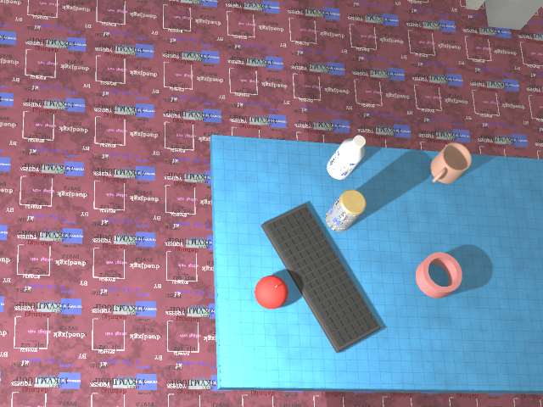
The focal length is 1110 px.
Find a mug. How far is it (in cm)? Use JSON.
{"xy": [450, 163], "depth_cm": 291.4}
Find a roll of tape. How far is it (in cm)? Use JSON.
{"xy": [448, 266], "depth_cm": 276.9}
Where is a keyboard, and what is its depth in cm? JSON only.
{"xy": [321, 277], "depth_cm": 267.1}
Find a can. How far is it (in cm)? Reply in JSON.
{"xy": [345, 210], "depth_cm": 264.3}
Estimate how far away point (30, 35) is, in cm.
365.9
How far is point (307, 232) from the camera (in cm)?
270.8
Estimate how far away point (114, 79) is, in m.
3.678
